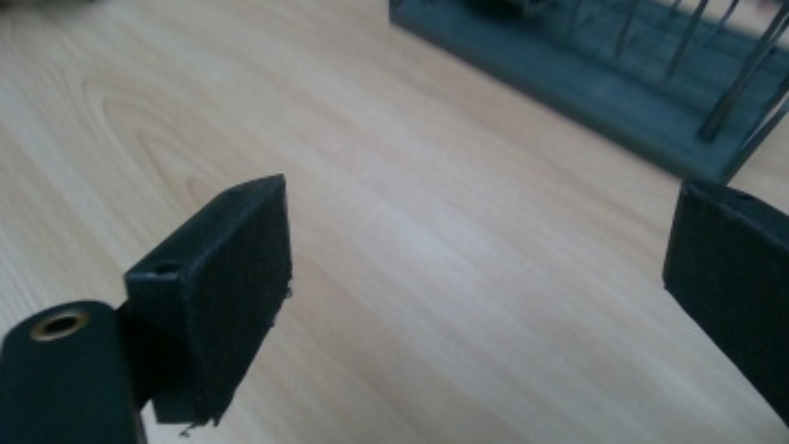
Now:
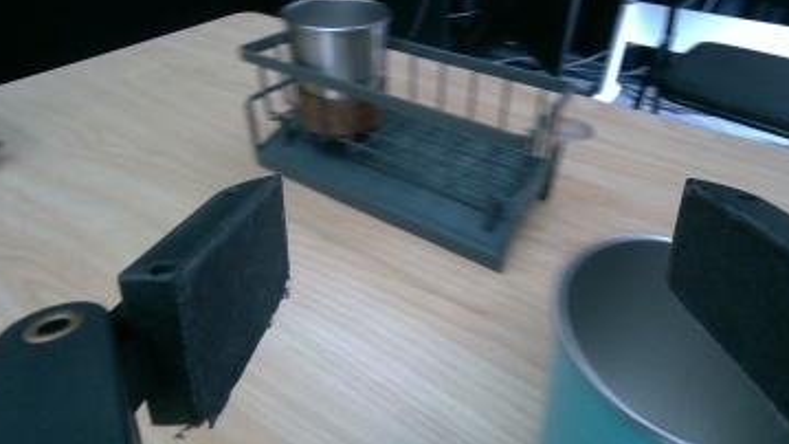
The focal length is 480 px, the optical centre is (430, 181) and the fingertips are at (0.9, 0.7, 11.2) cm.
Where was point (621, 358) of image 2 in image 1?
out of view
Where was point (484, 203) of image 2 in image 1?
[700, 102]
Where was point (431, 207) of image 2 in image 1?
[624, 100]
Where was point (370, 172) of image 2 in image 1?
[544, 44]
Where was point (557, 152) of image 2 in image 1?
out of view
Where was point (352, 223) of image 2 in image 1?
[513, 108]
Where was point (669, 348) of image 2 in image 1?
out of view
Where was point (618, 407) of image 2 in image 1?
out of view
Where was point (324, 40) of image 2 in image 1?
out of view
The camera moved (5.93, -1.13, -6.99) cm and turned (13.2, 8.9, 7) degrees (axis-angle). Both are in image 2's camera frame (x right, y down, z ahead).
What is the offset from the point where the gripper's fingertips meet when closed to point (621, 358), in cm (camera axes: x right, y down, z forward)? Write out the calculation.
Same point in image 1: out of view, so can't triangulate
Depth ≈ 20.4 cm
Right of the camera = (x - centre x) · depth / focal length = (621 - 430) · 20.4 / 480 = 8.1 cm
Down from the camera = (y - centre y) · depth / focal length = (358 - 181) · 20.4 / 480 = 7.5 cm
Offset = (right, down, depth) - fingertips = (8.1, 7.5, 20.4) - (0.9, 0.7, 11.2) = (7.2, 6.8, 9.2) cm
Would the fingertips close on that exact spot? no
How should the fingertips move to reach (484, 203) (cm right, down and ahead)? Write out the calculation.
Same point in image 1: (700, 102)
Lens distortion: small
Corrected for the turn = (700, 102) rotated by (-13.2, -8.9, -7) degrees = (601, 190)
Disparity in x = 601 - 484 = 117 px
Pixels from centre = 601 - 430 = 171 px
Depth = (focal length · move right - pixels from centre · move ahead) / disparity = (480 · 5.93 - 171 · (-6.99)) / 117 = (2846.4 - (-1195.29)) / 117 = 4041.69 / 117 = 34.5 cm
Right of the camera = (x - centre x) · depth / focal length = (484 - 430) · 34.5 / 480 = 3.9 cm
Down from the camera = (y - centre y) · depth / focal length = (203 - 181) · 34.5 / 480 = 1.6 cm
Offset = (right, down, depth) - fingertips = (3.9, 1.6, 34.5) - (0.9, 0.7, 11.2) = (3.0, 0.9, 23.3) cm
Would the fingertips close on that exact spot? no
